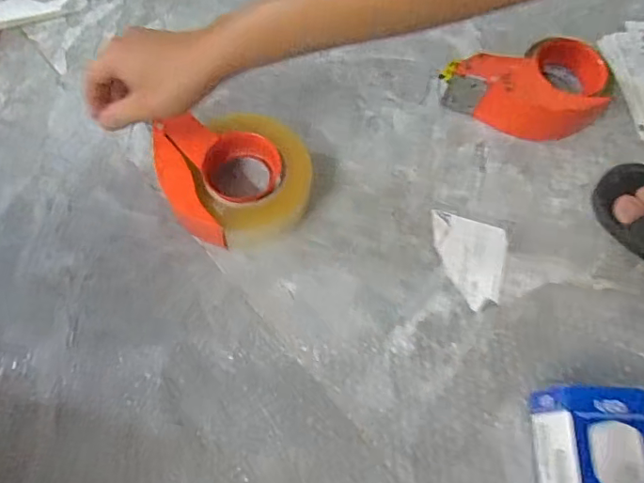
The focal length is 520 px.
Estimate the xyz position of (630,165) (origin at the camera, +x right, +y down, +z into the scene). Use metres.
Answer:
(0.332, -0.082, 0.584)

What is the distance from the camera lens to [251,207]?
0.51 m

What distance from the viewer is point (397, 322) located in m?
0.53

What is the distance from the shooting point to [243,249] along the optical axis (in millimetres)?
539

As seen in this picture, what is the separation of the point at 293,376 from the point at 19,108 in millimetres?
441

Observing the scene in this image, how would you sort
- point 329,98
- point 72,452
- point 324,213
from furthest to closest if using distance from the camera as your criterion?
1. point 329,98
2. point 324,213
3. point 72,452

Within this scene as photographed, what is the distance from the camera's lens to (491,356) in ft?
1.71

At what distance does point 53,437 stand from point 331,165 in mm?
388

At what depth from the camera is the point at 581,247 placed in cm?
57.5

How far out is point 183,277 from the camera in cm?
53.3

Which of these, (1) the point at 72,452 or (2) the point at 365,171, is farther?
(2) the point at 365,171

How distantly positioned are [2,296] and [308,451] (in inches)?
13.30

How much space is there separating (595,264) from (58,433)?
56.2 centimetres

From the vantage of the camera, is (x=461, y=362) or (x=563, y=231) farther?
(x=563, y=231)

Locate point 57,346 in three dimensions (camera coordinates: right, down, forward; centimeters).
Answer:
(-25.6, 10.2, 49.1)

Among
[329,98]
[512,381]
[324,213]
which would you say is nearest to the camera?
[512,381]

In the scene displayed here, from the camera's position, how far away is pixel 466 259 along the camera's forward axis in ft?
1.83

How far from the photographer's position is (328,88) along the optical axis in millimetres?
625

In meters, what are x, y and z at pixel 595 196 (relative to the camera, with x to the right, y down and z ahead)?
(0.290, -0.047, 0.572)

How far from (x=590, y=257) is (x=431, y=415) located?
247 millimetres

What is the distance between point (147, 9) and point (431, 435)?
0.59 m

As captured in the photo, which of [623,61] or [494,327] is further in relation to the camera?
[623,61]

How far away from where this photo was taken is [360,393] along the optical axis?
49.7cm
